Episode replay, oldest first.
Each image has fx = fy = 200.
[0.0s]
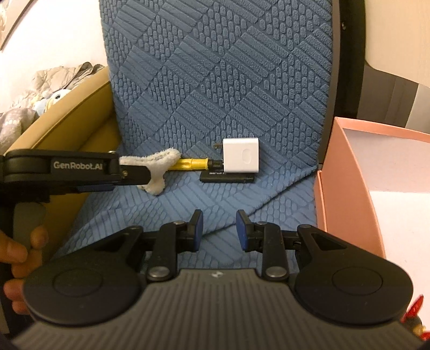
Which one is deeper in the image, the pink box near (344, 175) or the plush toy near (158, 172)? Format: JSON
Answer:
{"answer": "plush toy"}
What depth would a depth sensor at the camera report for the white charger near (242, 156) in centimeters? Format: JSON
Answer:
{"answer_cm": 28.1}
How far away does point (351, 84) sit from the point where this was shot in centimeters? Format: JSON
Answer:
{"answer_cm": 17.9}
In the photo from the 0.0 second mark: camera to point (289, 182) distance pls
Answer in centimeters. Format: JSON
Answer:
{"answer_cm": 27.0}
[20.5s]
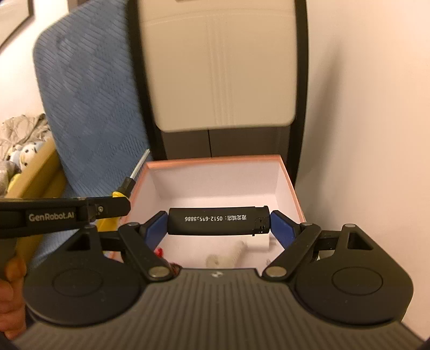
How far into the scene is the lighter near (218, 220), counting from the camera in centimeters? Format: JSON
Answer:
{"answer_cm": 13.4}
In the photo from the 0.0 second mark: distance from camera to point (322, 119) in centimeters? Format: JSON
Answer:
{"answer_cm": 23.5}
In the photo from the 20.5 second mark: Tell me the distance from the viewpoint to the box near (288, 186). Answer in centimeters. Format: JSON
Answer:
{"answer_cm": 34.1}
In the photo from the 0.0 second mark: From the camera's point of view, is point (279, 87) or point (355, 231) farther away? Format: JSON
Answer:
{"answer": "point (279, 87)"}
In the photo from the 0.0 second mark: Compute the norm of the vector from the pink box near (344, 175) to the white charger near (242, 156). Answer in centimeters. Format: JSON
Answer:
{"answer_cm": 15.0}
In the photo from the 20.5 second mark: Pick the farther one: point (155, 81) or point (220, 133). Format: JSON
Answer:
{"answer": "point (220, 133)"}
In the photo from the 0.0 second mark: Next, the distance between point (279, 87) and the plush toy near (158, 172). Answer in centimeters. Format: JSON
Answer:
{"answer_cm": 20.8}
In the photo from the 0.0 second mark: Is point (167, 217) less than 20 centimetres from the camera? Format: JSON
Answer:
{"answer": false}
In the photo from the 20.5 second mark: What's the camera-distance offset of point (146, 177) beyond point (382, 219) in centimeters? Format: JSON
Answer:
{"answer_cm": 14.8}
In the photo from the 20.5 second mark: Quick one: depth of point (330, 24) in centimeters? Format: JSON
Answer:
{"answer_cm": 34.0}
